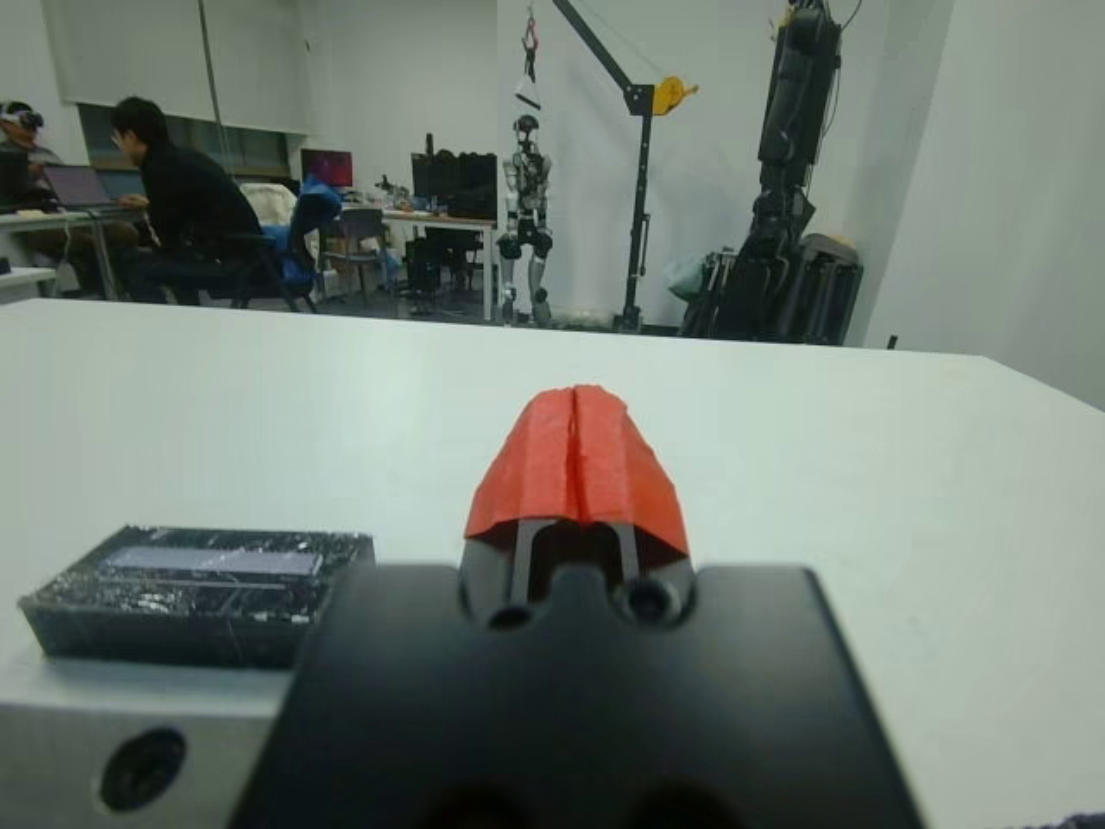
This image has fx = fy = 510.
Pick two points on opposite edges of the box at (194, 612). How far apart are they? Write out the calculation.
Real span ~ 5.7 cm
Endpoints: (193, 664), (198, 528)
Apparent span = sqrt((198 - 193)**2 + (664 - 528)**2) = 136 px
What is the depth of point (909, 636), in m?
0.235
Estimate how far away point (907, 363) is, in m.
0.682
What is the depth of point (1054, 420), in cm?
52.3
